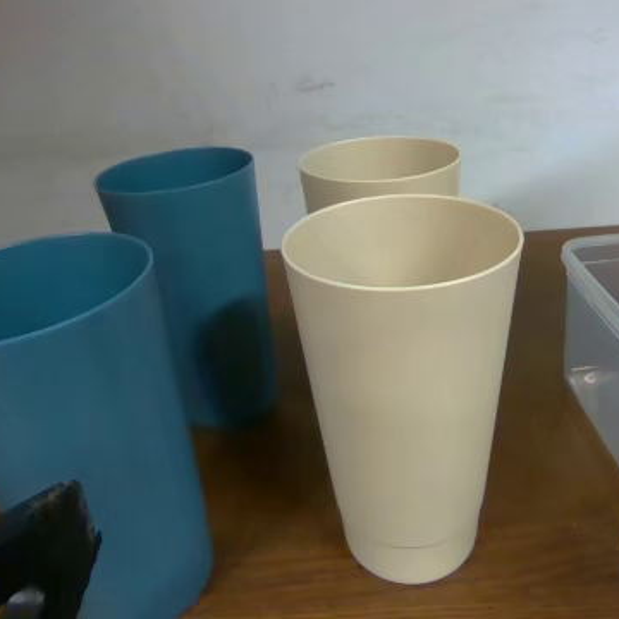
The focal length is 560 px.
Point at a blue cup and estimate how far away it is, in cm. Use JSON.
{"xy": [179, 195], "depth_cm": 28.2}
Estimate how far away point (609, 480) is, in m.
0.316
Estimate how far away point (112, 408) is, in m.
0.190
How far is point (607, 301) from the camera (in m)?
0.284
